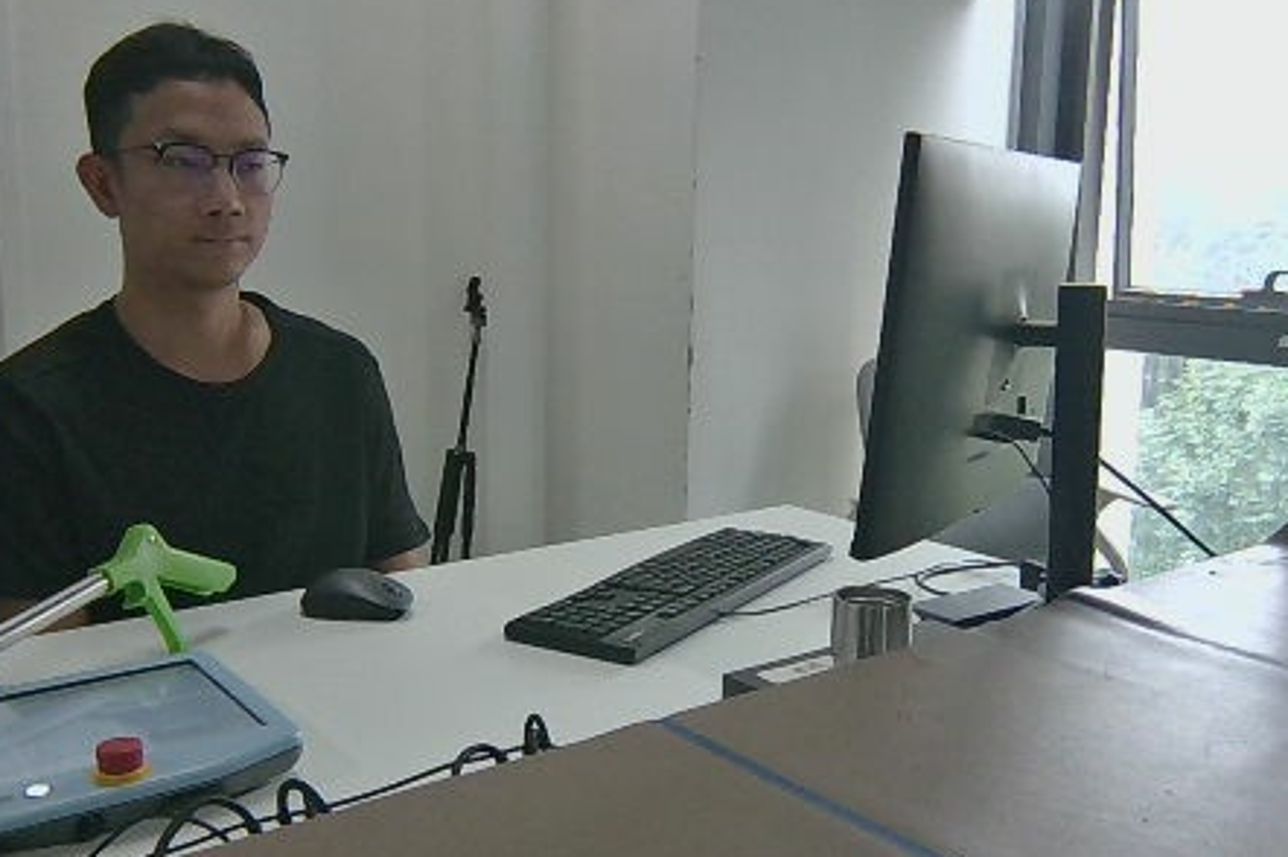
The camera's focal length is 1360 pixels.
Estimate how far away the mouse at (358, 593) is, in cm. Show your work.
Actual span ~ 9.9 cm
Opposite edges: (304, 593), (409, 593)
Span in pixels = 409 - 304 = 105 px
Distance from the camera = focal length * actual span / span in pixels = 1360 * 9.9 / 105 = 128.2 cm
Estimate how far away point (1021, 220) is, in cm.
120.5
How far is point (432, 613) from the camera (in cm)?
131.9
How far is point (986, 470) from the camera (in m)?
1.214
